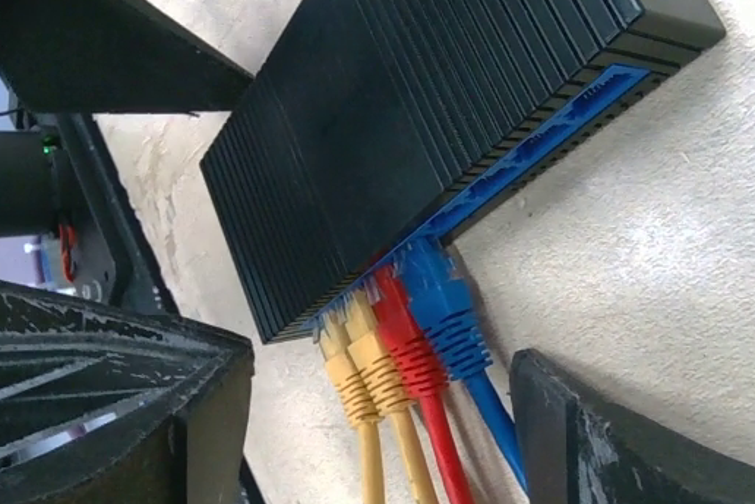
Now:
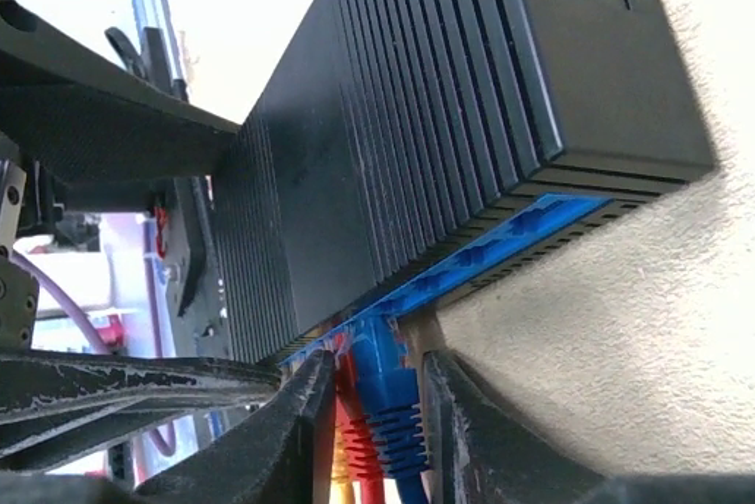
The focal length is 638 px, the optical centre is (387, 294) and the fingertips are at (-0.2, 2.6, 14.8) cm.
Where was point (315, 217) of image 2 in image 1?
[352, 156]
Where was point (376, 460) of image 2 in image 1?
[440, 369]
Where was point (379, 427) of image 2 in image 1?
[441, 334]
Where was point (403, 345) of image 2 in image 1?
[449, 261]
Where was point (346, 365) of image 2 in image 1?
[390, 294]
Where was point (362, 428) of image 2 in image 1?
[419, 344]
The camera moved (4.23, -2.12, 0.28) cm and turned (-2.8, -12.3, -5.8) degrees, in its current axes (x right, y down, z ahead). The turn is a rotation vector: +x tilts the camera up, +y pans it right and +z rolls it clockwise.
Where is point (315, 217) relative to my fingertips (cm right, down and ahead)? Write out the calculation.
Match in image 1: (352, 156)
Lens distortion: small
Corrected for the turn = (352, 156) rotated by (2.8, 12.3, 5.8) degrees = (506, 125)
Shift in x = 506 − 315 = 191 px
Pixels from centre = 506 − 387 = 119 px
Depth = (focal length × move right − pixels from centre × move ahead) ÷ shift = (638 × 4.23 − 119 × 0.28) ÷ 191 = (2698.74 − 33.32) ÷ 191 = 2665.42 ÷ 191 = 14.0 cm
Right of the camera = (x − centre x) × depth ÷ focal length = (315 − 387) × 14.0 ÷ 638 = -1.6 cm
Down from the camera = (y − centre y) × depth ÷ focal length = (217 − 294) × 14.0 ÷ 638 = -1.7 cm
From the fingertips = (right, down, depth) − fingertips = (-1.6, -1.7, 14.0) − (-0.2, 2.6, 14.8) = (-1.4, -4.3, -0.8) cm
Would closing now pinch that exact spot? no
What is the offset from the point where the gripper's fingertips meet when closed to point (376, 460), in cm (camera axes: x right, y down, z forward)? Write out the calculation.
Match in image 1: (440, 369)
Lens distortion: small
Corrected for the turn = (440, 369) rotated by (2.8, 12.3, 5.8) degrees = (575, 352)
Shift in x = 575 − 376 = 199 px
Pixels from centre = 575 − 387 = 188 px
Depth = (focal length × move right − pixels from centre × move ahead) ÷ shift = (638 × 4.23 − 188 × 0.28) ÷ 199 = (2698.74 − 52.64) ÷ 199 = 2646.1 ÷ 199 = 13.3 cm
Right of the camera = (x − centre x) × depth ÷ focal length = (376 − 387) × 13.3 ÷ 638 = -0.2 cm
Down from the camera = (y − centre y) × depth ÷ focal length = (460 − 294) × 13.3 ÷ 638 = 3.5 cm
From the fingertips = (right, down, depth) − fingertips = (-0.2, 3.5, 13.3) − (-0.2, 2.6, 14.8) = (0.0, 0.9, -1.5) cm
Would closing now pinch that exact spot? yes
